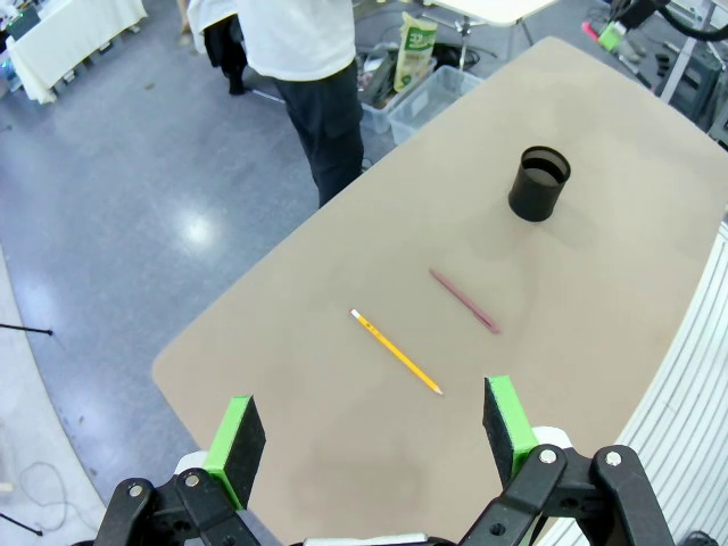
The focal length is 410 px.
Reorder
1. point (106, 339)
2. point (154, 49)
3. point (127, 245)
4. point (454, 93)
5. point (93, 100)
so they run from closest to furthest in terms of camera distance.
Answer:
point (106, 339) < point (127, 245) < point (454, 93) < point (93, 100) < point (154, 49)

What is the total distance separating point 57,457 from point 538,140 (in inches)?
87.10

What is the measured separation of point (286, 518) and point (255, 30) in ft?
3.30

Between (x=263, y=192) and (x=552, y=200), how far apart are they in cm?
156.1

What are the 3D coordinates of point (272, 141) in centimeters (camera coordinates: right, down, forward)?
(-50.1, -74.0, 206.4)

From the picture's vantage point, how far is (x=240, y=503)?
0.353 feet

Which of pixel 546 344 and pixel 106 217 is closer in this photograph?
pixel 546 344

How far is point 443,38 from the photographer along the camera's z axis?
7.574 ft

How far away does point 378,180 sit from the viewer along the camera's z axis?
0.72m

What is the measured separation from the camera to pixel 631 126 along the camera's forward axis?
0.74m

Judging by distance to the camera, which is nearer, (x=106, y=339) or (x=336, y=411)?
(x=336, y=411)

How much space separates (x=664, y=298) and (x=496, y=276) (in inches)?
12.26

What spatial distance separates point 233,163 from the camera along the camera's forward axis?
202.4 centimetres

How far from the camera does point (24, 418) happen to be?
4.941 ft

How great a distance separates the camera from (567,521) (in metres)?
0.56

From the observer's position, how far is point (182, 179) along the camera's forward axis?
2.02 metres

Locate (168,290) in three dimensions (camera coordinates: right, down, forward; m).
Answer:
(-0.907, 0.042, 1.743)

